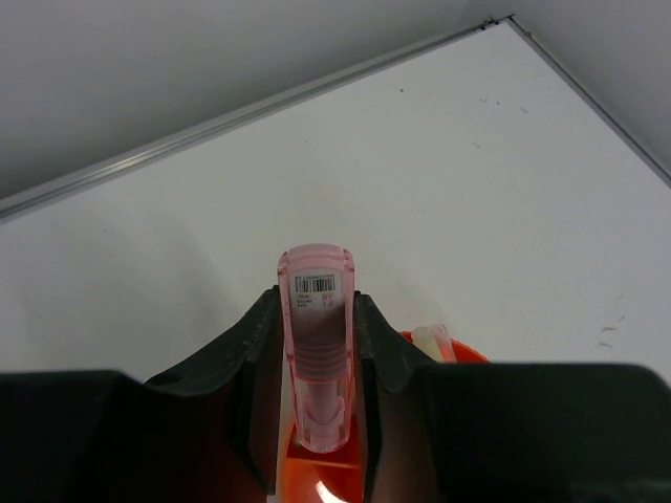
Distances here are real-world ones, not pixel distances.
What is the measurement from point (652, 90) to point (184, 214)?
0.57m

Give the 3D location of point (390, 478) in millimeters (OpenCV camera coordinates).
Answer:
(8, 34, 61)

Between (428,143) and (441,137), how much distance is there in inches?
0.76

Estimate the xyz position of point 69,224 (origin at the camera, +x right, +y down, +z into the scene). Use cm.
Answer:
(-21.0, -2.1, 31.7)

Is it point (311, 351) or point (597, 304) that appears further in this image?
point (597, 304)

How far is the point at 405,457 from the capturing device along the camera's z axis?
0.05m

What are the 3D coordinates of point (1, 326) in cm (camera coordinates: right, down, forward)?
(-23.0, 5.0, 27.7)

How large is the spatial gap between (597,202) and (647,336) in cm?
14.9

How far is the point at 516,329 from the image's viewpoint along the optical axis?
361mm

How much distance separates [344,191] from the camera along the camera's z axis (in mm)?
383

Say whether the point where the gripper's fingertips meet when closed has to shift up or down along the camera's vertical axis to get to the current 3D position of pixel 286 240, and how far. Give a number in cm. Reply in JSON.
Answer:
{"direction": "up", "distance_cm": 2.9}

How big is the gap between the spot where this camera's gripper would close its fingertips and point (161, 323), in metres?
0.20

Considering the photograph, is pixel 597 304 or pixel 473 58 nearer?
pixel 597 304

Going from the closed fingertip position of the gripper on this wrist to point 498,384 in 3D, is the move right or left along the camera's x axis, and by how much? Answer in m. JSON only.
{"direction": "right", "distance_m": 0.020}

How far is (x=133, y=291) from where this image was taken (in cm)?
30.6

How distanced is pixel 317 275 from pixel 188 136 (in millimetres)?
326

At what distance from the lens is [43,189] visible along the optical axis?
0.35m

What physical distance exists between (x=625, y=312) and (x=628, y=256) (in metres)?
0.07

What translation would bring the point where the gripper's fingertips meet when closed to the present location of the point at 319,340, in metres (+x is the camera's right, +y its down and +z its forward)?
(0.000, 0.012, -0.008)

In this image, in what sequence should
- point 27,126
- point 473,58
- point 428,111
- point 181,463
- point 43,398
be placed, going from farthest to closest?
point 473,58 → point 428,111 → point 27,126 → point 181,463 → point 43,398

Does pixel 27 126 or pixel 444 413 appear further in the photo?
pixel 27 126

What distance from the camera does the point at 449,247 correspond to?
38.2 cm

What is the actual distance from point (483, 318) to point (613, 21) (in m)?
0.43

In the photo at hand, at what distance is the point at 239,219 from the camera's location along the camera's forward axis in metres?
0.35

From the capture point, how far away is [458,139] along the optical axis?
44.3 centimetres

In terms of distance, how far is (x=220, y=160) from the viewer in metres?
0.37

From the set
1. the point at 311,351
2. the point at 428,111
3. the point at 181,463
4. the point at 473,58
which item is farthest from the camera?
the point at 473,58
